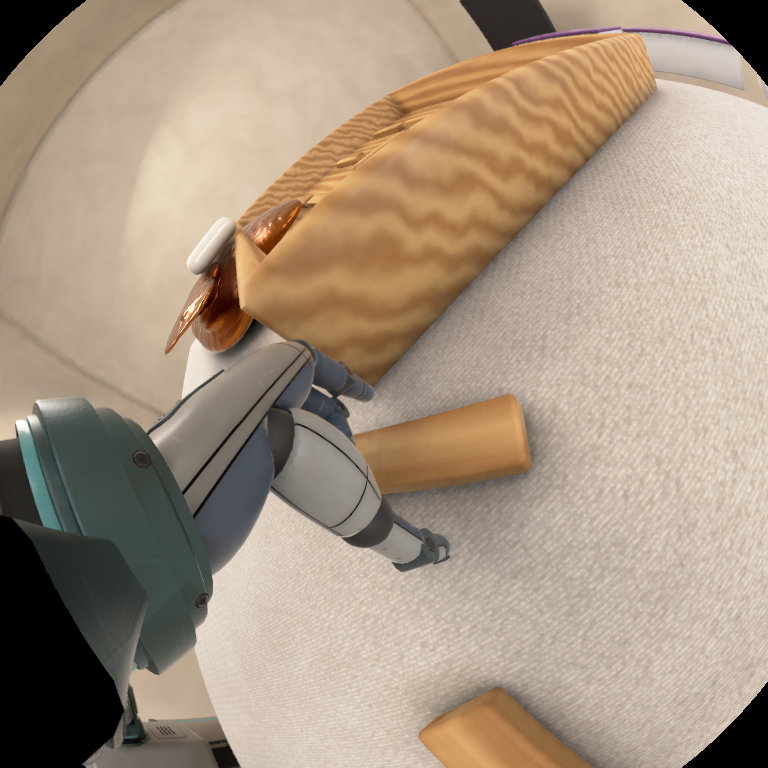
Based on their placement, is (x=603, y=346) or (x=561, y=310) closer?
(x=603, y=346)

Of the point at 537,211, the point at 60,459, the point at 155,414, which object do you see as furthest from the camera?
the point at 155,414

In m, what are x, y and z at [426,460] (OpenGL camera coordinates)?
(0.023, -0.042, -0.156)

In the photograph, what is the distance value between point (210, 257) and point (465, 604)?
0.64 metres

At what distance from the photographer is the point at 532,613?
10.3 centimetres

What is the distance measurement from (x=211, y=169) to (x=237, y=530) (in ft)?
7.46

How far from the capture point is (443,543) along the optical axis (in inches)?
4.95

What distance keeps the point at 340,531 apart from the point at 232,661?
0.31 meters

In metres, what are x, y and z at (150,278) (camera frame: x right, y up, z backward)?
(-1.680, 0.759, -1.540)

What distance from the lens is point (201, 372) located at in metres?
0.61

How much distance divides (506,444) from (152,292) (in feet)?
7.84

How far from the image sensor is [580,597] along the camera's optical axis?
0.09 m

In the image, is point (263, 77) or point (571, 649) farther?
point (263, 77)

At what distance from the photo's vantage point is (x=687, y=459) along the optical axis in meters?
0.09

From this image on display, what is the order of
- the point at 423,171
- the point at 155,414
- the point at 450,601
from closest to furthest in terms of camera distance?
the point at 450,601, the point at 423,171, the point at 155,414

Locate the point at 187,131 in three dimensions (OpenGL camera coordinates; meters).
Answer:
(-1.302, 1.673, -1.099)

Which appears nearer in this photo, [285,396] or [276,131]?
[285,396]

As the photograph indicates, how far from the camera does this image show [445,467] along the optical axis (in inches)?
5.80

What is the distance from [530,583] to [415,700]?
0.11 meters

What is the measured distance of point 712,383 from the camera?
8.8 cm

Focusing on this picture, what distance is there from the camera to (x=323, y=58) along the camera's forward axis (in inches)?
44.74

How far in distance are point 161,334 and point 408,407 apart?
2387 millimetres

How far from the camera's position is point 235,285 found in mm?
456
